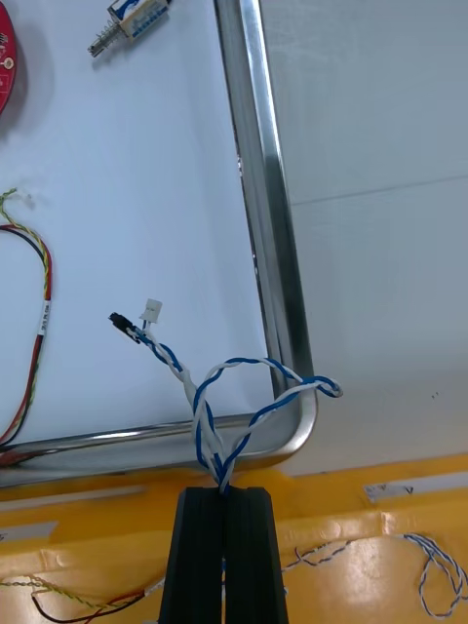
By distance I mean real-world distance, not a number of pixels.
| d(the point at (112, 472), the point at (297, 494)) | 0.117 metres |
| the point at (87, 369) z-depth | 0.260 metres |
| deeper of the point at (297, 494) and the point at (314, 522) | the point at (297, 494) |
| the point at (396, 262) observed depth | 0.246 metres |
| the point at (217, 254) z-depth | 0.246 metres |
